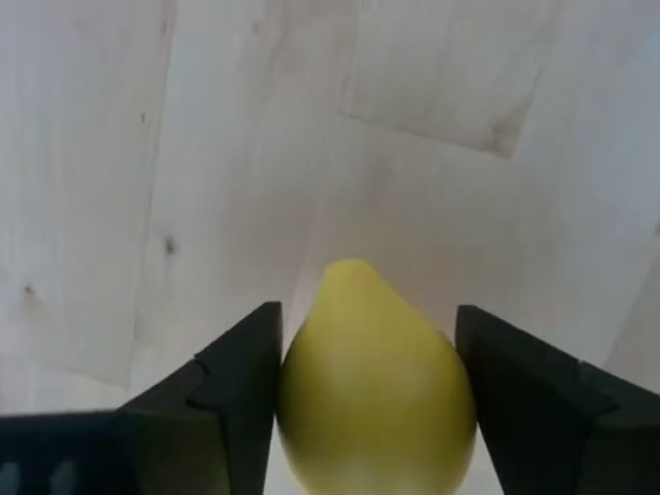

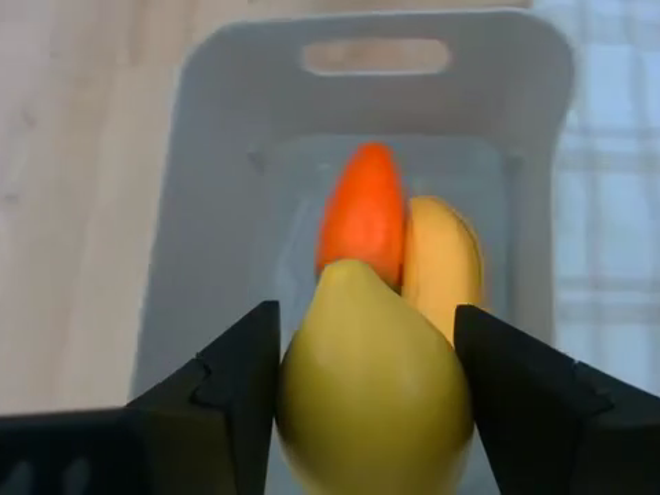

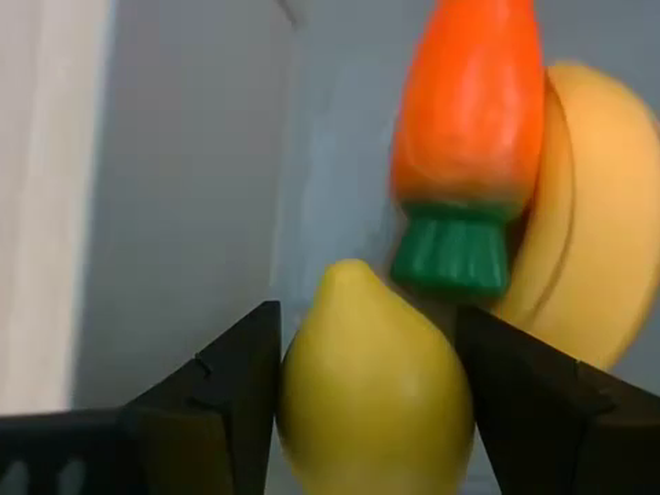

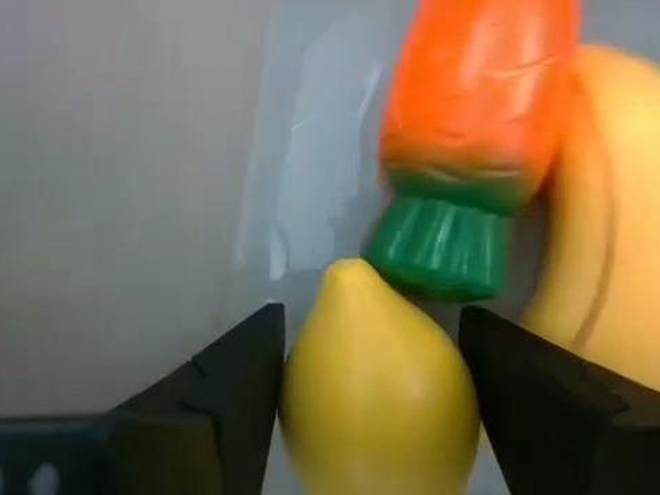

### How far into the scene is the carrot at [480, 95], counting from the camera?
3.3 inches

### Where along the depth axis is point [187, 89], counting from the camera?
5.0 inches

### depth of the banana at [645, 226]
3.3 inches

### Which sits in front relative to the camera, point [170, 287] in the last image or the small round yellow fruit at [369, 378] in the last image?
The small round yellow fruit at [369, 378] in the last image

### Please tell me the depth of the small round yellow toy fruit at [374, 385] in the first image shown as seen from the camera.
3.4 inches

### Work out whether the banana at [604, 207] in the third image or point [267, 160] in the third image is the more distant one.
Point [267, 160] in the third image

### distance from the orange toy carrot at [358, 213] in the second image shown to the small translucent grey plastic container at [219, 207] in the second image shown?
2.5 inches

